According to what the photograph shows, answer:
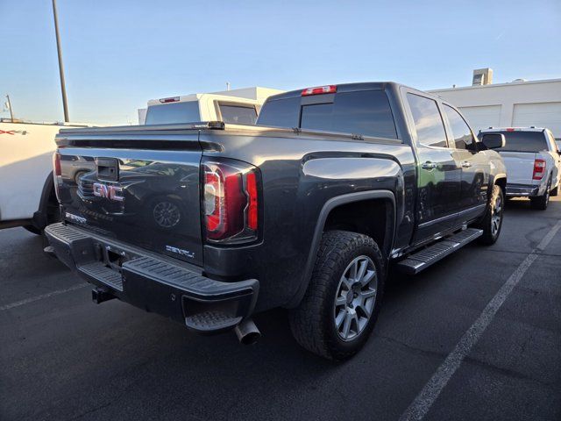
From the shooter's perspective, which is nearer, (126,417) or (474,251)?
(126,417)

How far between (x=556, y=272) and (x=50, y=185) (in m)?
6.01

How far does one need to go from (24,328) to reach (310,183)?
9.10 ft

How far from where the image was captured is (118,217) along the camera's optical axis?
248 centimetres

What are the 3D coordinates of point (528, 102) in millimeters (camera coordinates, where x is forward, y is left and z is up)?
(23672, -15173, 6633)

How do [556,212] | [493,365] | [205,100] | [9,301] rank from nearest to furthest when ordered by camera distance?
[493,365] → [9,301] → [205,100] → [556,212]

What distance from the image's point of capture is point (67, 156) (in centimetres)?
292

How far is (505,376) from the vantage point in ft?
8.31

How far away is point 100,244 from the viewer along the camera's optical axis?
2676 millimetres

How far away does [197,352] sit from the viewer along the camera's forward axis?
287cm

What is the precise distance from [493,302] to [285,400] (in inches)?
96.3

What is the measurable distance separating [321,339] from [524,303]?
2.38m

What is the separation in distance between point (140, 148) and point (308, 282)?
4.30 ft

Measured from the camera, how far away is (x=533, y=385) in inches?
95.8

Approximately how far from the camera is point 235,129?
6.44 ft

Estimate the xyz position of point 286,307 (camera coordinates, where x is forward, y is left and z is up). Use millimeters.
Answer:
(2373, -35, -595)

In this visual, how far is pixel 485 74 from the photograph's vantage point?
2775 cm

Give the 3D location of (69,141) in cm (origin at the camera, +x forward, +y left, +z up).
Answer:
(300, 164, 53)

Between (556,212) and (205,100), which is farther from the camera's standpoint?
(556,212)

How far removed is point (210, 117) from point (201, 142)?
5336mm

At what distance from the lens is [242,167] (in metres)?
1.91

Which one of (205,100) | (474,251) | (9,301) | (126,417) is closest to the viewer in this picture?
(126,417)

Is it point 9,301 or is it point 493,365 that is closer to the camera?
point 493,365
